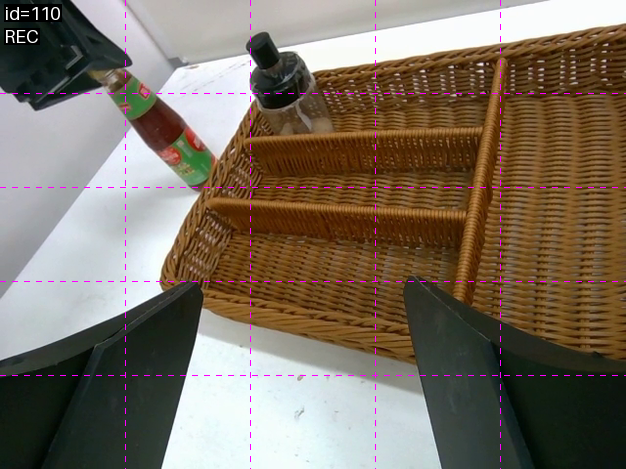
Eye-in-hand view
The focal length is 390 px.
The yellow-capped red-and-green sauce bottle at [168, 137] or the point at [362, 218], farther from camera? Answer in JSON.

{"result": "yellow-capped red-and-green sauce bottle at [168, 137]"}

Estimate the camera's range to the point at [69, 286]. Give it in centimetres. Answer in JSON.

{"result_cm": 52.1}

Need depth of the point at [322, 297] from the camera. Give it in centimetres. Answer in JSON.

{"result_cm": 34.2}

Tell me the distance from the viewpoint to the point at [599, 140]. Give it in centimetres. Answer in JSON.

{"result_cm": 31.6}

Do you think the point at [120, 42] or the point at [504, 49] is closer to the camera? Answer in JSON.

{"result": "point at [504, 49]"}

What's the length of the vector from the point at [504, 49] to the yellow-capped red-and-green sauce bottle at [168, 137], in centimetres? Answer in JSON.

{"result_cm": 35.8}

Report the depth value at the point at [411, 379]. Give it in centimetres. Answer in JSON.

{"result_cm": 28.3}

